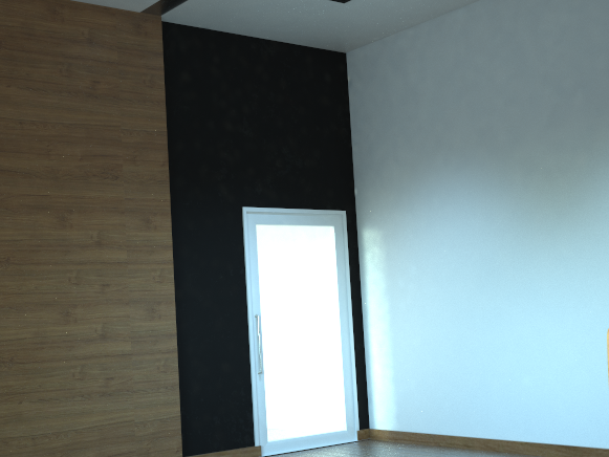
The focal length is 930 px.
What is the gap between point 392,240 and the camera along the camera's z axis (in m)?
8.56

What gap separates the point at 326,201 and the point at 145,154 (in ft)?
6.57

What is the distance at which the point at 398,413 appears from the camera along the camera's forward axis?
846cm

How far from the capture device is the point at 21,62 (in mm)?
6838

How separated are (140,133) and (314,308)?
233cm

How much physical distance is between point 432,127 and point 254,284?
6.82 ft

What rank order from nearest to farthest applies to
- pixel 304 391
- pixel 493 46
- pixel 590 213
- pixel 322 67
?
pixel 590 213 < pixel 493 46 < pixel 304 391 < pixel 322 67

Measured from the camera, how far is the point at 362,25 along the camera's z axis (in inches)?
326

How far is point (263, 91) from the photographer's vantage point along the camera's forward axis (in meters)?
8.39

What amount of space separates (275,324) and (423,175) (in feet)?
6.11

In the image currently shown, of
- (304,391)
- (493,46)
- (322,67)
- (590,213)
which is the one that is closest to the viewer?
(590,213)

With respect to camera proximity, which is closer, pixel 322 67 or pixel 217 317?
pixel 217 317

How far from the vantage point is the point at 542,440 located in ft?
23.8

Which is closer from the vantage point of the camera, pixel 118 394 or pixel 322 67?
pixel 118 394

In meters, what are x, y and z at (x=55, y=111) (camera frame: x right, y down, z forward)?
(-1.89, -0.88, 6.97)

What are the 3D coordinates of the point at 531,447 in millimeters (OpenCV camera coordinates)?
(1775, 1709, 7294)

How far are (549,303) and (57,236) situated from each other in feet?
12.4

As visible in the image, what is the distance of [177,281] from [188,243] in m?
0.34

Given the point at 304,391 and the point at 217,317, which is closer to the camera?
the point at 217,317

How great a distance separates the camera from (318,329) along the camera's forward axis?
8518 mm

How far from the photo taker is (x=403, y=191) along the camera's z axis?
847cm

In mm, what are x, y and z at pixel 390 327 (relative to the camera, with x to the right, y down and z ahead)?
(788, 913, 8563)

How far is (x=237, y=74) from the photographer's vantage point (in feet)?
27.0
